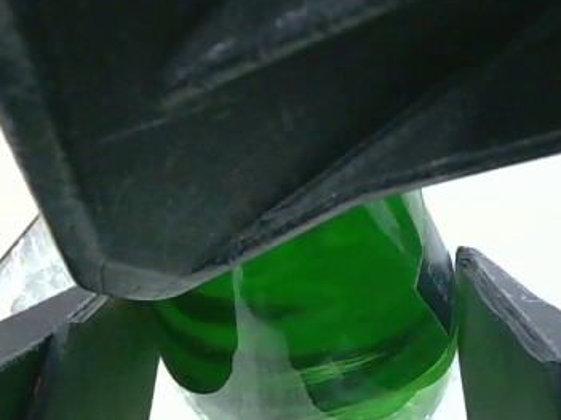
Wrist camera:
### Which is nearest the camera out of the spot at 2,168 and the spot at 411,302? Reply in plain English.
The spot at 411,302 is closest.

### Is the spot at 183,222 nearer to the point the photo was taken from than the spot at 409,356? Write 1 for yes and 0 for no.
1

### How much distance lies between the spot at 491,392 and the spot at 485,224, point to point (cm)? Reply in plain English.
I get 26.3cm.

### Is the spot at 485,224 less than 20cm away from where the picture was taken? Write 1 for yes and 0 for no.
0

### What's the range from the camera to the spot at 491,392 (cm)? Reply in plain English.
Roughly 10.4cm from the viewpoint.

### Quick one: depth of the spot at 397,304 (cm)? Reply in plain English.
About 11.6cm from the camera.

